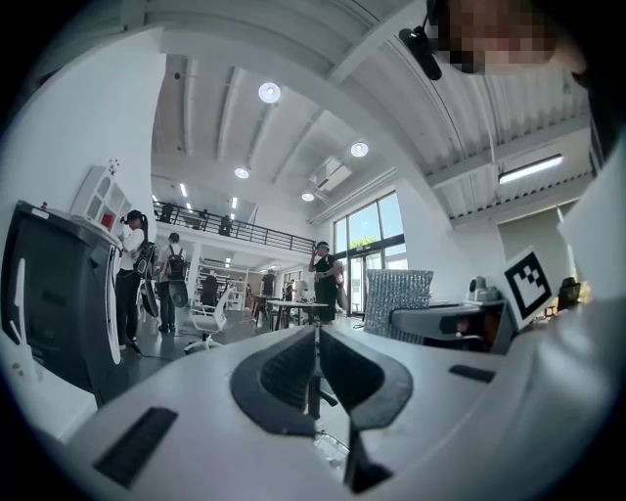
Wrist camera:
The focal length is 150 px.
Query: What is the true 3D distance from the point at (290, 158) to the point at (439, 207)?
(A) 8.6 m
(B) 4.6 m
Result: B
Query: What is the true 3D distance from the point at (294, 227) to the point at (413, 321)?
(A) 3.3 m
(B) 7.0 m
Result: B
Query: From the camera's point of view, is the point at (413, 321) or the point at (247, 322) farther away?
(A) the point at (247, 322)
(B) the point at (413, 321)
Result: A
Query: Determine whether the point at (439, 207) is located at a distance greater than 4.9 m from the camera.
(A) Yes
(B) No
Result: B
